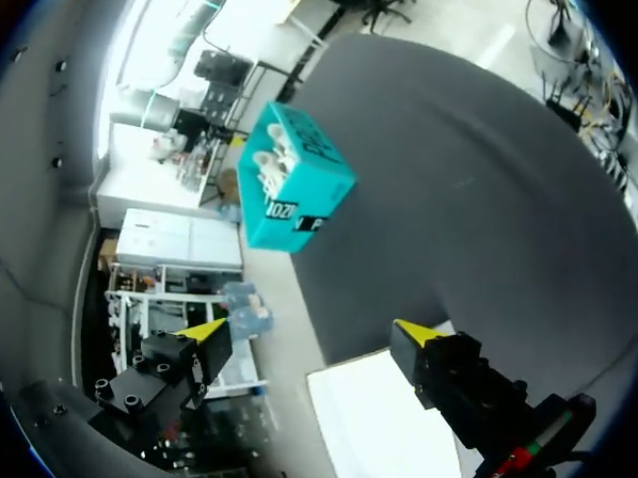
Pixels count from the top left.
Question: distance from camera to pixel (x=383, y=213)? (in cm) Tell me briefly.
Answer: Looks like 43.7 centimeters.

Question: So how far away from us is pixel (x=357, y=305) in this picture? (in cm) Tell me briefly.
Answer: 46.0 centimeters from the camera.

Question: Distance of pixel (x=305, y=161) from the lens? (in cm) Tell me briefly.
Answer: The camera is 42.0 centimeters from pixel (x=305, y=161).

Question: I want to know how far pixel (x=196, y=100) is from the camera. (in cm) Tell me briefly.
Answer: The camera is 206.0 centimeters from pixel (x=196, y=100).

